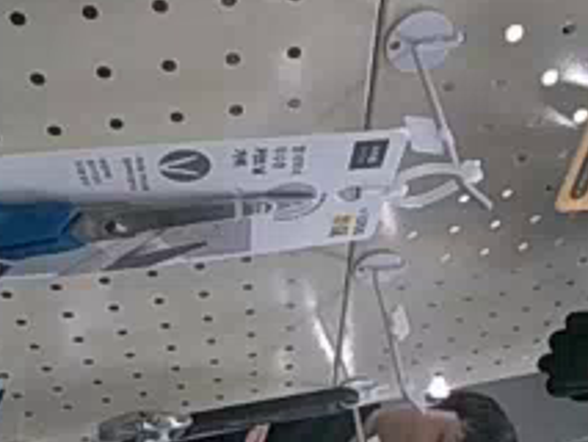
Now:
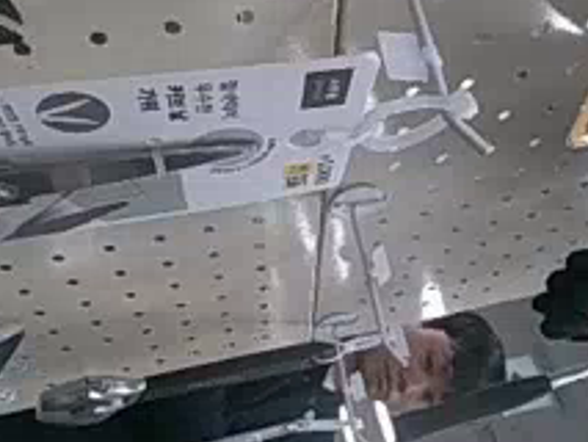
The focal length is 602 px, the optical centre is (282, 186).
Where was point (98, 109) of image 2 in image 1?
[203, 163]
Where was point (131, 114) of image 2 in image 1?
[225, 168]
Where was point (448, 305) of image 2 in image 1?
[461, 376]
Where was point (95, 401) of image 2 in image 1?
[146, 433]
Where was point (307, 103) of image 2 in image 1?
[354, 165]
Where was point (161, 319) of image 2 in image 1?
[195, 374]
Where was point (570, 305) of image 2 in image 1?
[572, 363]
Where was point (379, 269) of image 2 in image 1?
[399, 327]
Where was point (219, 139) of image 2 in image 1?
[286, 191]
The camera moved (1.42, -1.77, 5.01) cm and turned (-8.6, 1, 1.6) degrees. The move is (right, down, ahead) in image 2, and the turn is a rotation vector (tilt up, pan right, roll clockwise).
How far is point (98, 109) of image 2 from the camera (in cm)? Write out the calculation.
Match in image 1: (203, 163)
Lens distortion: small
Corrected for the turn = (203, 163) rotated by (8.6, -1, -1.6) degrees = (189, 74)
Disparity in x = 189 − 98 = 91 px
Pixels from centre = 189 − 282 = -93 px
Depth = (focal length × move right − pixels from centre × move ahead) ÷ disparity = (602 × 1.42 − (-93) × 5.01) ÷ 91 = (854.84 − (-465.93)) ÷ 91 = 1320.77 ÷ 91 = 14.5 cm
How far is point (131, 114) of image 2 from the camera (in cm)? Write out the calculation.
Match in image 1: (225, 168)
Lens distortion: small
Corrected for the turn = (225, 168) rotated by (8.6, -1, -1.6) degrees = (212, 78)
Disparity in x = 212 − 131 = 81 px
Pixels from centre = 212 − 282 = -70 px
Depth = (focal length × move right − pixels from centre × move ahead) ÷ disparity = (602 × 1.42 − (-70) × 5.01) ÷ 81 = (854.84 − (-350.7)) ÷ 81 = 1205.54 ÷ 81 = 14.9 cm
